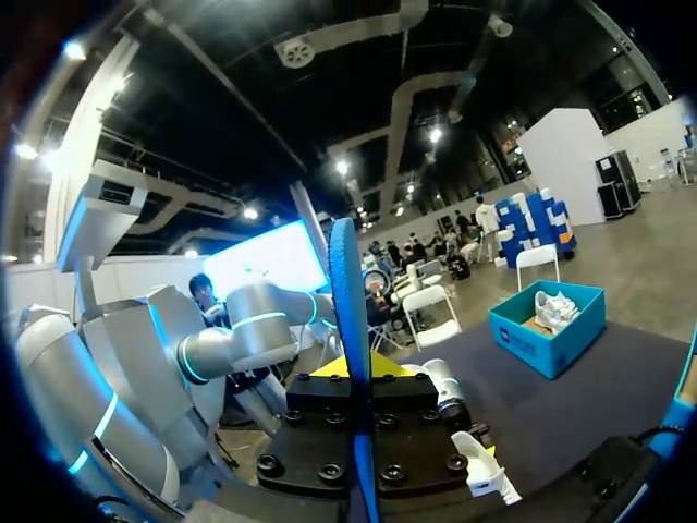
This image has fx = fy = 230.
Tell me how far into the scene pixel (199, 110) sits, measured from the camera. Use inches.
79.6

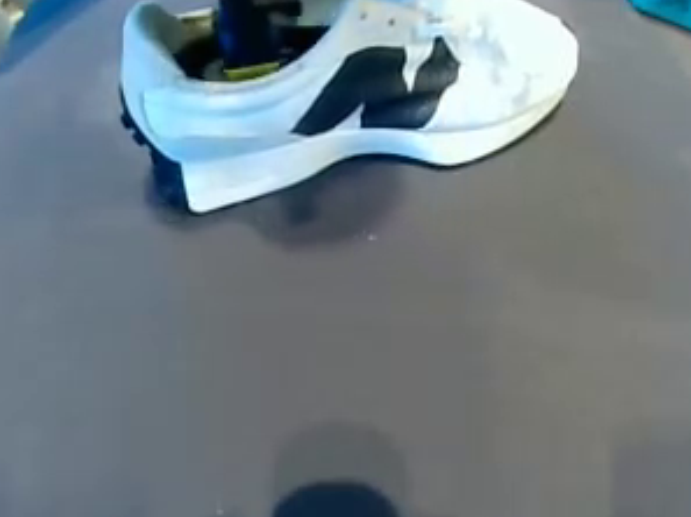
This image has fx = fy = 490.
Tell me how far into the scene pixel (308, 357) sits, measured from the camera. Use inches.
9.9

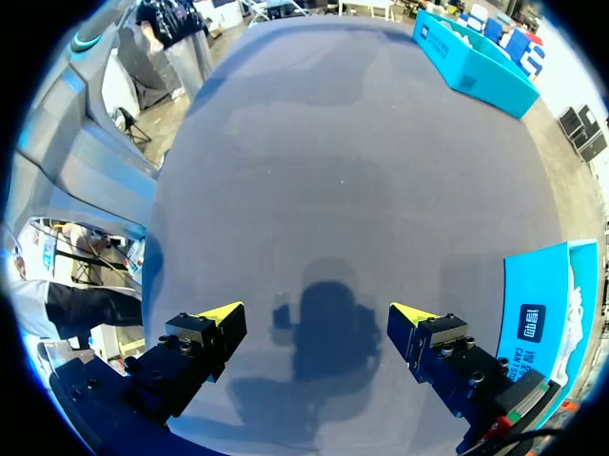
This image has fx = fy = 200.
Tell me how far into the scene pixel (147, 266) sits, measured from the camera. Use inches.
10.4

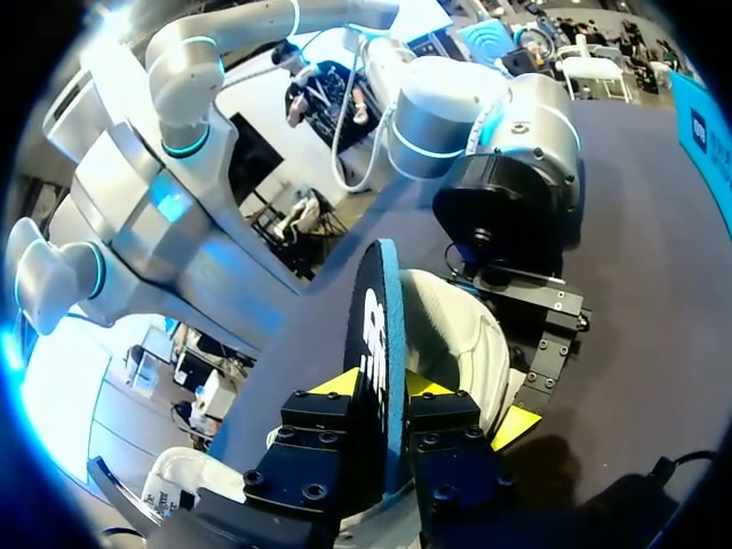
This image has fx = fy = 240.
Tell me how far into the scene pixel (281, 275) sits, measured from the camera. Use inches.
29.2

